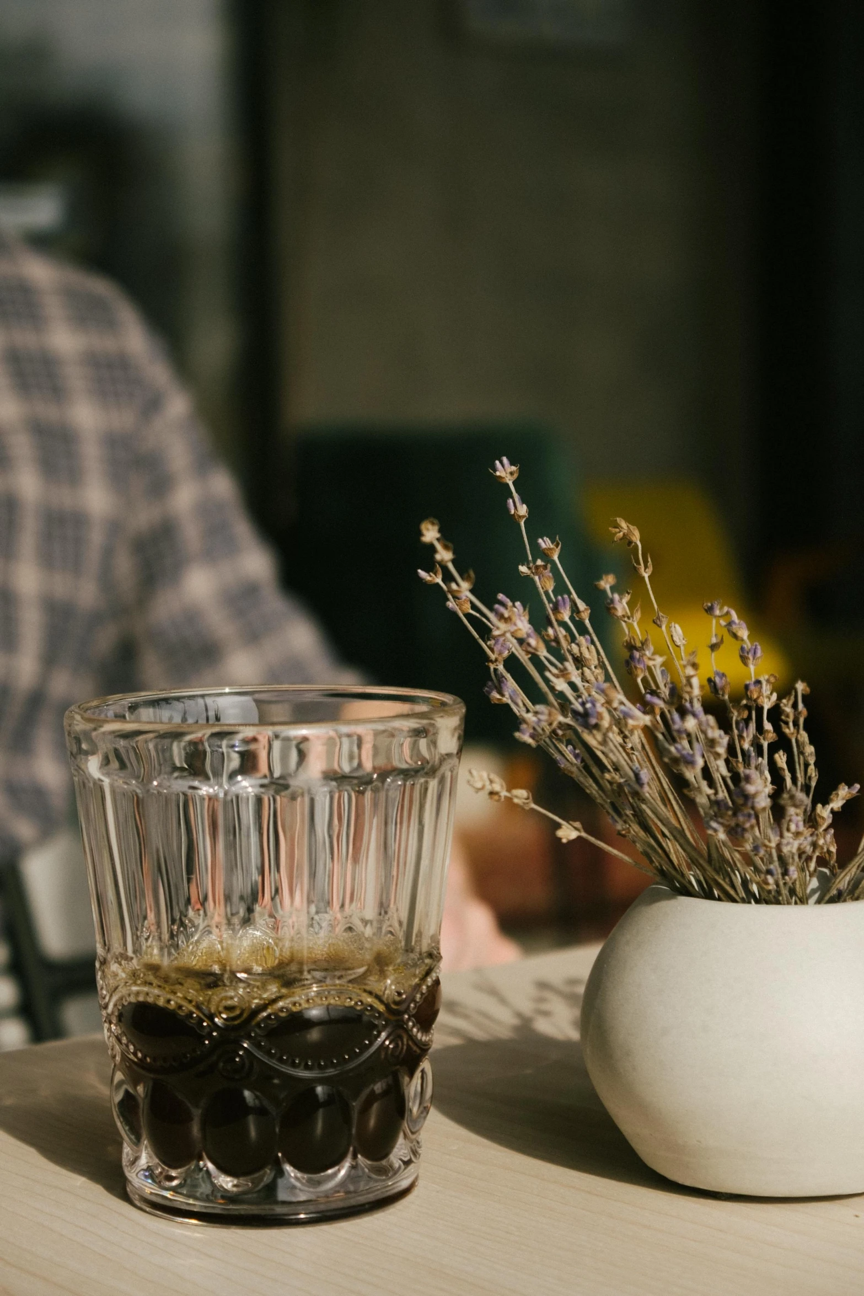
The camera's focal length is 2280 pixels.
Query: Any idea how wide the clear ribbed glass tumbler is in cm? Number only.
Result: 6.8
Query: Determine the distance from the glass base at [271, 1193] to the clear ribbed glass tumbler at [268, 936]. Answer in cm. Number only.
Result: 5.2
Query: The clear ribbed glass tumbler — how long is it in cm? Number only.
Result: 10.6
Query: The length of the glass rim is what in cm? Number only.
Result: 8.3
